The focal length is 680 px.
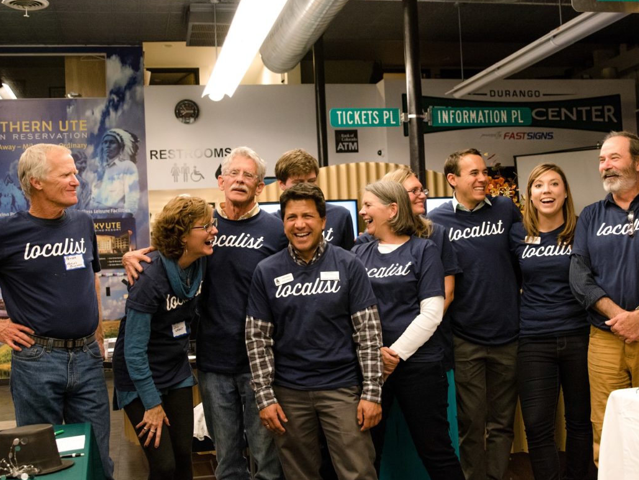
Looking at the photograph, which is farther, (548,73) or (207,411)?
(548,73)

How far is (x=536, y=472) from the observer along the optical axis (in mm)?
3018

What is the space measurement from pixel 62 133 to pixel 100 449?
21.7ft

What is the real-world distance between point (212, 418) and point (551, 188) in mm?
1786

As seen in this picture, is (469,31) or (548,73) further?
(548,73)

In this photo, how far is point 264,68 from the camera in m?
11.0

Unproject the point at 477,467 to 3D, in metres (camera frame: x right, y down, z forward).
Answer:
(0.73, 1.05, 3.14)

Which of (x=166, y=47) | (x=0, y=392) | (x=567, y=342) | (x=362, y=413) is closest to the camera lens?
(x=362, y=413)

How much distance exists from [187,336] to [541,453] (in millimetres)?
1635

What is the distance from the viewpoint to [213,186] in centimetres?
888

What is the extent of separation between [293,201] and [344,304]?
1.41 feet

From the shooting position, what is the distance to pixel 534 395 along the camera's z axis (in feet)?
9.85

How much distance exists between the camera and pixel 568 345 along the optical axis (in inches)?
117

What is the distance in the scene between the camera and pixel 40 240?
8.95 feet

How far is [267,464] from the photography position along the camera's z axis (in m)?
2.75

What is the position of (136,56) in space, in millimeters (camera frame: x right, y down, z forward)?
(-2337, -2349, 8789)

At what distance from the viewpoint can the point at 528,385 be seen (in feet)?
9.89

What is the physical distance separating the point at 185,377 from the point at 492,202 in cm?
168

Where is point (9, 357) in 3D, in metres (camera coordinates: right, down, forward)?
(-3.73, 1.41, 8.28)

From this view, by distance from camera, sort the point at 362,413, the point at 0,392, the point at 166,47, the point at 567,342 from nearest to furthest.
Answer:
the point at 362,413, the point at 567,342, the point at 0,392, the point at 166,47

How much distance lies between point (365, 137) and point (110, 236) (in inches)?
142

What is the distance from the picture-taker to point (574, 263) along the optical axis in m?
2.93
